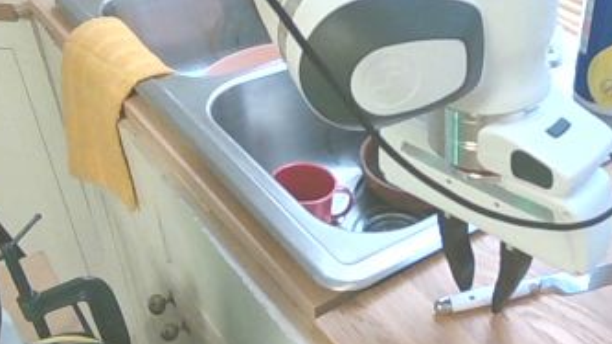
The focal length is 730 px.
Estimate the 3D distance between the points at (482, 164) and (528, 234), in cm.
7.2
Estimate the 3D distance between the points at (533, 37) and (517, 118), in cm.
5.6
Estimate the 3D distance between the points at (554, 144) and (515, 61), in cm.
6.2
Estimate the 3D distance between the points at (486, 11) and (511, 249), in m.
0.206
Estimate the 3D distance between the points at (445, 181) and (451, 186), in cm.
0.6
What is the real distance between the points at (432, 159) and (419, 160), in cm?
1.3
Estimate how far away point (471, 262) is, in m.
0.633
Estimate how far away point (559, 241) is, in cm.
50.2
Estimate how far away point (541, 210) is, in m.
0.504
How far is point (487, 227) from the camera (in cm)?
55.0
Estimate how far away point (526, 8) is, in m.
0.425
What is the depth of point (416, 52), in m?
0.401
